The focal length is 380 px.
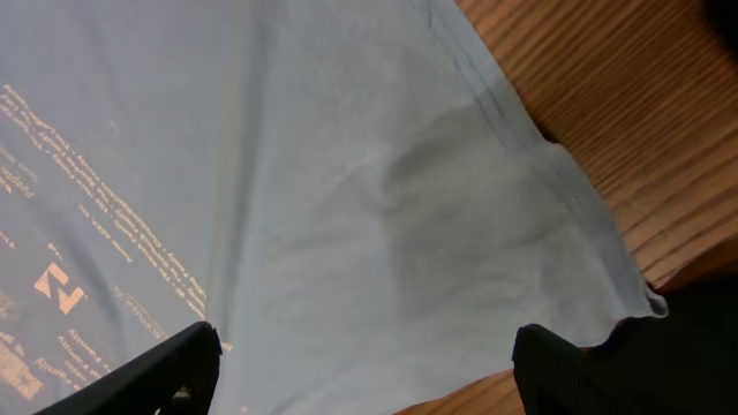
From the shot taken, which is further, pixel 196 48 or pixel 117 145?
pixel 117 145

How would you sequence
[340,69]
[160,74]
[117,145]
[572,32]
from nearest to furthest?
[572,32] → [340,69] → [160,74] → [117,145]

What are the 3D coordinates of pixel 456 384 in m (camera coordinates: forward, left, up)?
(0.239, -0.058, -0.114)

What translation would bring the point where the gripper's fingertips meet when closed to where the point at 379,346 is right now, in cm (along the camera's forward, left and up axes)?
(15.0, -1.0, -5.7)

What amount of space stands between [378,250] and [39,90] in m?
0.250

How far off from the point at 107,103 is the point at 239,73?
100 mm

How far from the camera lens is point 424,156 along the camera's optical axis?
195mm

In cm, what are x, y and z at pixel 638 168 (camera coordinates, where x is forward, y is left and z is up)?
(16.9, -12.5, 1.7)

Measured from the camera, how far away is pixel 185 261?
26.5 centimetres

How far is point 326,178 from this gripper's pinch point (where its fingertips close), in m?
0.131

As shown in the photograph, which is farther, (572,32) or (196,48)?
(196,48)

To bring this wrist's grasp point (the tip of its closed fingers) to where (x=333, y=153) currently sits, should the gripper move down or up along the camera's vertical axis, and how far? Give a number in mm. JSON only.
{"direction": "up", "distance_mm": 64}

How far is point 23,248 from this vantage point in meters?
0.308

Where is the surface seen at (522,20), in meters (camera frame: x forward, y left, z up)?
(0.162, -0.069, 0.081)

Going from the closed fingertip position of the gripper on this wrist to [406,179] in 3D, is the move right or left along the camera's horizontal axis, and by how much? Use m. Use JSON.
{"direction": "right", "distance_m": 0.022}

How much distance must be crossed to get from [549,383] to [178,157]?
0.768 feet

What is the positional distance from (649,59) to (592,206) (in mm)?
68

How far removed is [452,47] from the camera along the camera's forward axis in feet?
0.570

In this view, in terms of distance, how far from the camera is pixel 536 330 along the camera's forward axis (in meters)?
0.086

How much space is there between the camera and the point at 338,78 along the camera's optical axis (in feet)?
0.634

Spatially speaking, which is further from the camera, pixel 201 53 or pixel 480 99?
pixel 201 53

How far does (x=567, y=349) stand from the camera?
0.248 ft

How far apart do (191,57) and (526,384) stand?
0.224 m

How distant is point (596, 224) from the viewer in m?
0.183

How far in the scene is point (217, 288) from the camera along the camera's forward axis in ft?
0.871

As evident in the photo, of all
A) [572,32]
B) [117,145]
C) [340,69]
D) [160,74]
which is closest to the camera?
[572,32]

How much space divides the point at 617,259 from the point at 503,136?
85 millimetres
